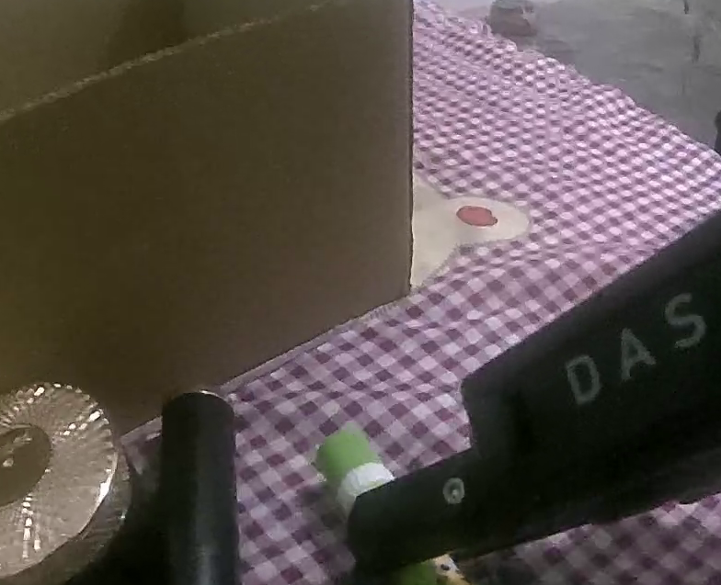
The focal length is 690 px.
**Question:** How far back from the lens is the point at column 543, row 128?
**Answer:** Approximately 0.364 m

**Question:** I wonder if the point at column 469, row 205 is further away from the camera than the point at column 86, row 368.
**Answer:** Yes

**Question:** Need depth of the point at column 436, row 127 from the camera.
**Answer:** Approximately 0.368 m

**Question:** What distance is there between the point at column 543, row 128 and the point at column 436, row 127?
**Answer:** Approximately 0.060 m

